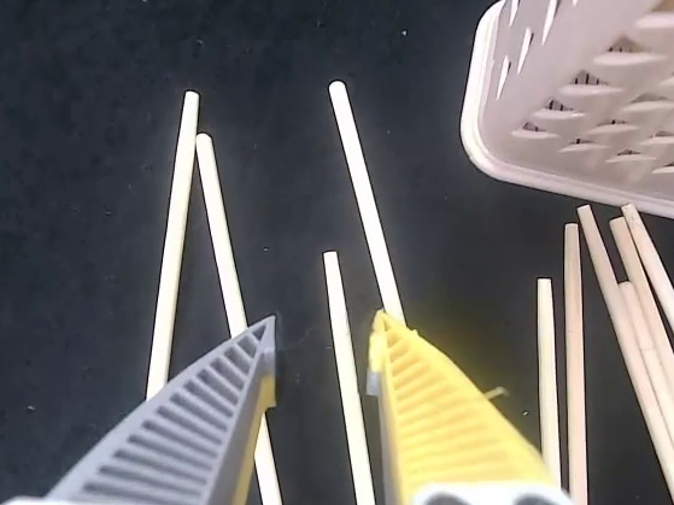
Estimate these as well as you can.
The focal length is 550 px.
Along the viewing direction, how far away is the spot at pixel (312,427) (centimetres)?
about 17.5 cm
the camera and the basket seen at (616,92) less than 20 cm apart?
yes
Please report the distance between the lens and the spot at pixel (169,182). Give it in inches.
about 7.3 in
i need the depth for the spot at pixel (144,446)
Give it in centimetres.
about 8.8 cm
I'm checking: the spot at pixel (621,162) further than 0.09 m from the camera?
yes
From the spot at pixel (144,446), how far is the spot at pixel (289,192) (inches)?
about 4.5 in
